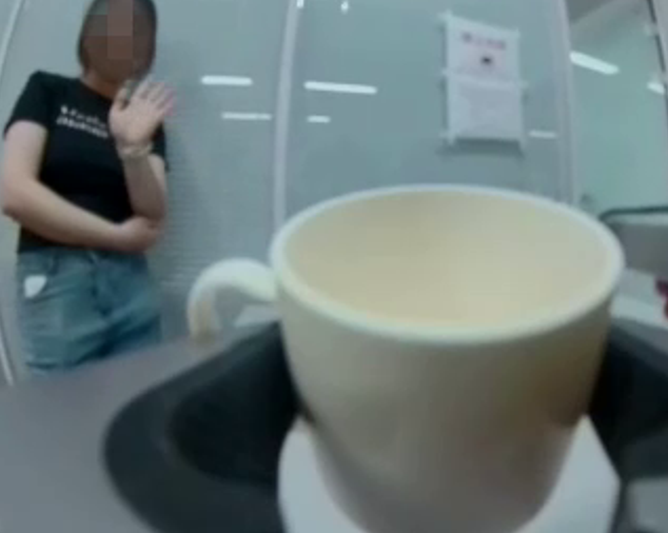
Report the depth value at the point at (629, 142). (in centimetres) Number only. 105.4
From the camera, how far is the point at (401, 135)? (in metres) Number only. 0.889
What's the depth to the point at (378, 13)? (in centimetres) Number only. 79.4
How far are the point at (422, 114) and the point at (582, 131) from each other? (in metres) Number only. 0.845
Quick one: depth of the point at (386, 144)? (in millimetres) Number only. 893
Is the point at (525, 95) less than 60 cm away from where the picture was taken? no
